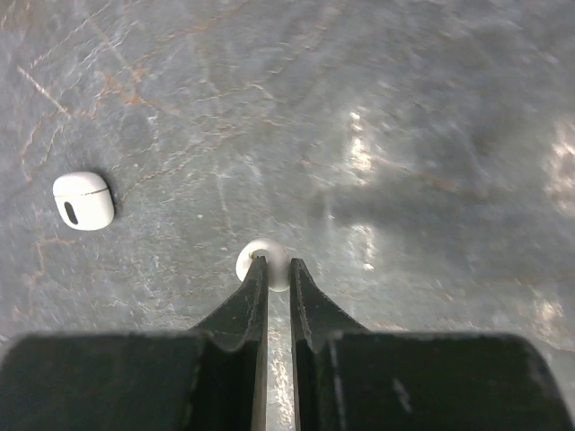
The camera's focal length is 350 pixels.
Figure out whether the surface at (561, 200) or the surface at (234, 220) is nearer the camera. The surface at (561, 200).
Work out how far the surface at (234, 220) is from the surface at (363, 66). Roughly 11.3 cm.
Give me the depth of the surface at (264, 197). Roughly 19.7 cm.
quick check: the surface at (479, 354) or the surface at (405, 65) closer to cam? The surface at (479, 354).
The surface at (363, 66) closer than the surface at (221, 30)? Yes or no? Yes.
